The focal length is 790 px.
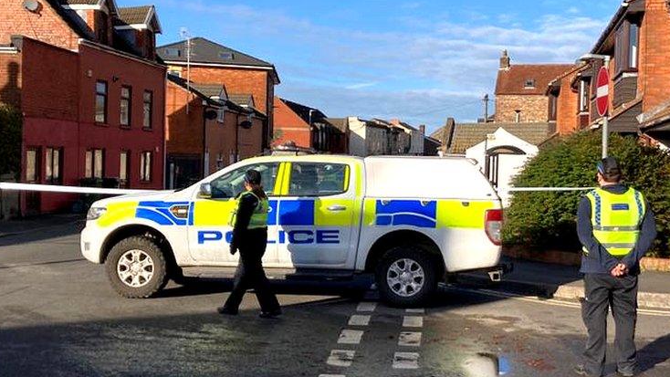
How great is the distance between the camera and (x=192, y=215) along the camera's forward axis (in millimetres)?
9660

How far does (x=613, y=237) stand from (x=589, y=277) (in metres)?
0.40

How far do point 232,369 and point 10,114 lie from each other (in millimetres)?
20265

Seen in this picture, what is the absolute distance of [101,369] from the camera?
646cm

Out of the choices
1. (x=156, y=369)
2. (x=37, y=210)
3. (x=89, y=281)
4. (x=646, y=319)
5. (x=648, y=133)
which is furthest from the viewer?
(x=37, y=210)

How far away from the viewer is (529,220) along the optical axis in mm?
14523

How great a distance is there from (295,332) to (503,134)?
110ft

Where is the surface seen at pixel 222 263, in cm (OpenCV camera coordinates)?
(-137, 91, 969)

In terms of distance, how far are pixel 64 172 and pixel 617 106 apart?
18892 millimetres

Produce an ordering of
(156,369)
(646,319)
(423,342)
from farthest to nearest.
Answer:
(646,319)
(423,342)
(156,369)

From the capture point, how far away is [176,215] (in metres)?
9.66

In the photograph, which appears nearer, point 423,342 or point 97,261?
point 423,342

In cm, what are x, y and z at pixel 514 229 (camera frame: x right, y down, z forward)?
(347, 79, 1527)

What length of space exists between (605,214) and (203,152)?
38.5 metres

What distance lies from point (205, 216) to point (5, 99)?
17.9 meters

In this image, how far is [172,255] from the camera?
389 inches

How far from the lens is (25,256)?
552 inches

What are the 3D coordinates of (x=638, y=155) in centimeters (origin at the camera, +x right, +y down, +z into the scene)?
(526, -57, 1364)

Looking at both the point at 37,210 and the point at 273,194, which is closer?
the point at 273,194

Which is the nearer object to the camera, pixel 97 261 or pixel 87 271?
pixel 97 261

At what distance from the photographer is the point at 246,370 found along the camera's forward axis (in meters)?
6.53

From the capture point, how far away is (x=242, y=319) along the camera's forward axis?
28.6ft

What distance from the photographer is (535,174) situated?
15105 millimetres
